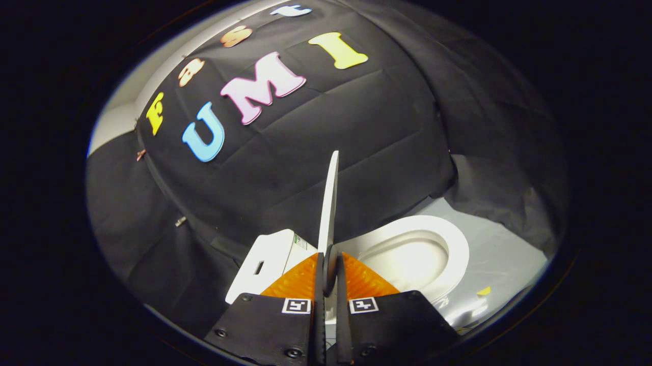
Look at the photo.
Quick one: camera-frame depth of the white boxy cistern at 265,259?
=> 450 millimetres
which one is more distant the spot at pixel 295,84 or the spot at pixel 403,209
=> the spot at pixel 403,209
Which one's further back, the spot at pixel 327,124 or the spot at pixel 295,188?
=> the spot at pixel 295,188
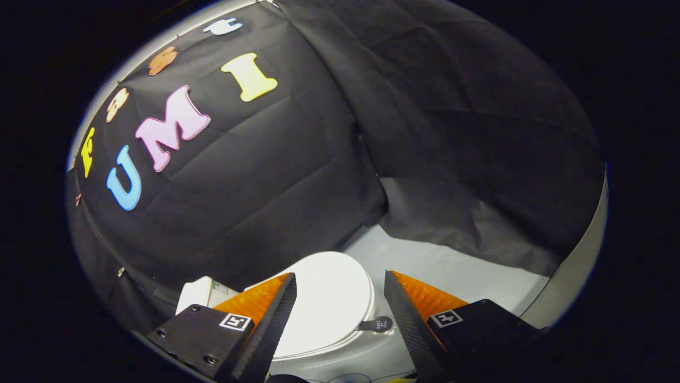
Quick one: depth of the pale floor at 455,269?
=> 611 millimetres
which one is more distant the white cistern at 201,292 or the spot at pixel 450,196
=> the spot at pixel 450,196
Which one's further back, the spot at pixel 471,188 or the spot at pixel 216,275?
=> the spot at pixel 216,275
